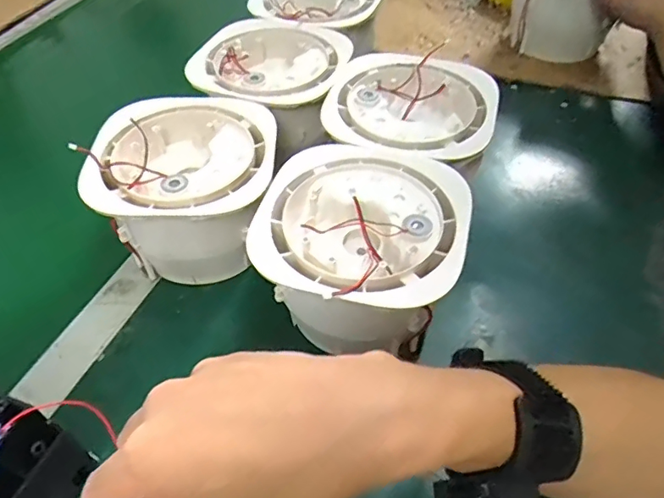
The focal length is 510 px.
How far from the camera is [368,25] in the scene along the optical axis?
571mm

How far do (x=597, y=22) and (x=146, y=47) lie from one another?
1.09m

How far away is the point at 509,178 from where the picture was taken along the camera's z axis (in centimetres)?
53.5

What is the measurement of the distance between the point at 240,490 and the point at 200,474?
15 millimetres

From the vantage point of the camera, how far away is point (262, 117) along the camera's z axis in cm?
42.1

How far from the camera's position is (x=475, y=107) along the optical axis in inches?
16.90

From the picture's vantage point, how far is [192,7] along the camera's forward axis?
1.67 m

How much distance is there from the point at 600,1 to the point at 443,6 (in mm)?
259

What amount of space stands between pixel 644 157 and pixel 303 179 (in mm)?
443

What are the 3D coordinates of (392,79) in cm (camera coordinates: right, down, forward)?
(5.6, -15.6, 46.7)

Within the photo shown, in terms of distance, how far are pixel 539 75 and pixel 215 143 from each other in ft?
1.59

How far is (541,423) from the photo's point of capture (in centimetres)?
20.8

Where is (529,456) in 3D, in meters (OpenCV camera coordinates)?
(0.082, 0.087, 0.211)

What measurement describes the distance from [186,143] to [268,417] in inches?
12.04

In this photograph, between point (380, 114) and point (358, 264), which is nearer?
point (358, 264)

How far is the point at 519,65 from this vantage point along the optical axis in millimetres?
710

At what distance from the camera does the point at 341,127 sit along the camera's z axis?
410 millimetres

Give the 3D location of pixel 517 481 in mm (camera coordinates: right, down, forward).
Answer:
(78, 98, 213)

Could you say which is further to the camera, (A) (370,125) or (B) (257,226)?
(A) (370,125)

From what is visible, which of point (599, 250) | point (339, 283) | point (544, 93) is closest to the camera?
point (339, 283)

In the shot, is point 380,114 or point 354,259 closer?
point 354,259

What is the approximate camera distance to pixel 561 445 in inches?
8.31

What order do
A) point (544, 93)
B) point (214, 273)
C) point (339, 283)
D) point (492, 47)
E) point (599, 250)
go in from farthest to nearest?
point (492, 47) > point (544, 93) > point (599, 250) > point (214, 273) > point (339, 283)
